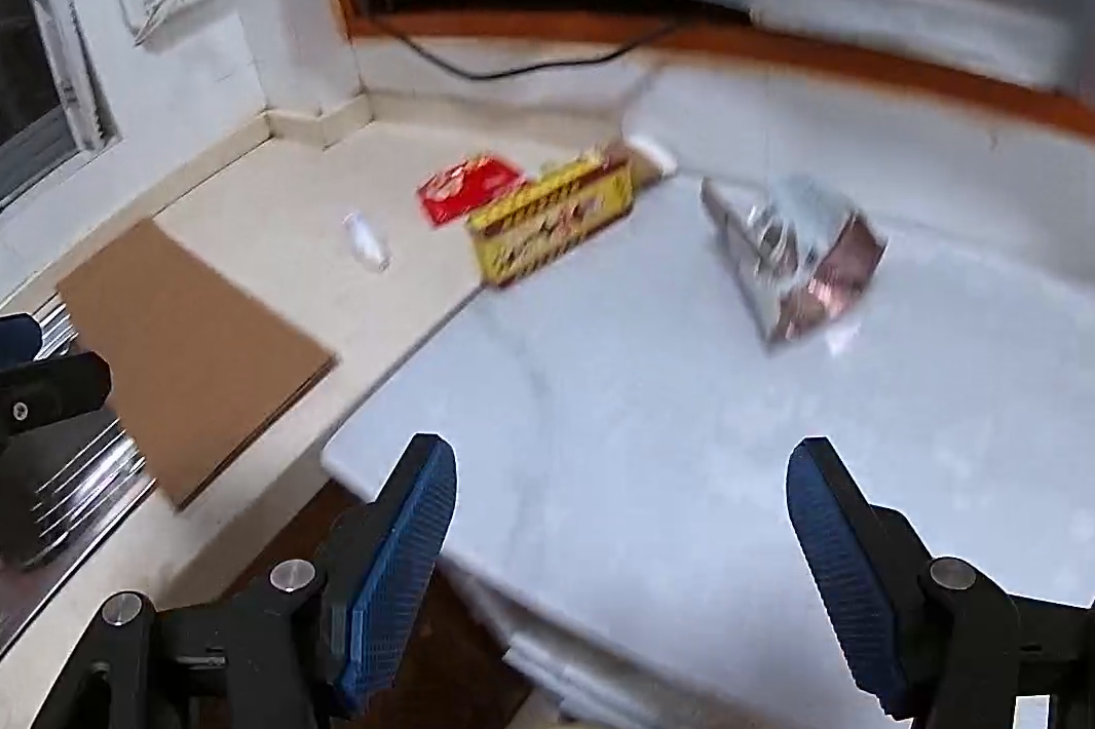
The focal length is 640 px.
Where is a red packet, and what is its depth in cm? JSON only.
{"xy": [469, 185], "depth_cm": 59.6}
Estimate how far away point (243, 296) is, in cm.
51.1
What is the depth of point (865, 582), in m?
0.077
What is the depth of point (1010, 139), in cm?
40.7
